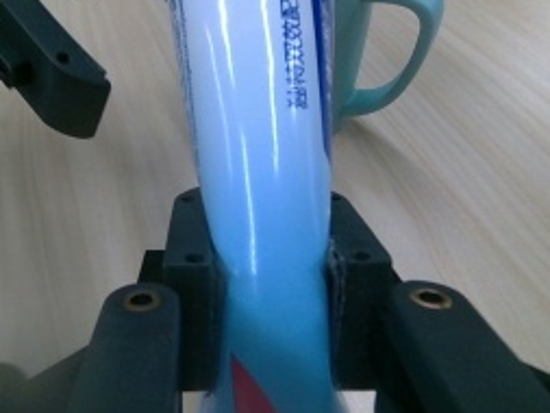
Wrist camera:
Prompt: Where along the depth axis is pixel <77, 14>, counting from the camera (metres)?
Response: About 0.38 metres.

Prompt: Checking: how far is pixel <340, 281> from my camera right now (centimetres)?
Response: About 8 centimetres.

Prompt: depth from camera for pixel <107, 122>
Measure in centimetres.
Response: About 30 centimetres.

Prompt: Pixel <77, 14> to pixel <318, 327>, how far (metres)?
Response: About 0.39 metres.

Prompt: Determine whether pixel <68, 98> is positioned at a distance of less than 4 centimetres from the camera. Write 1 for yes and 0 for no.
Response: 0

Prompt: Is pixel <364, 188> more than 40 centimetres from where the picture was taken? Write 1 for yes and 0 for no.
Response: 0

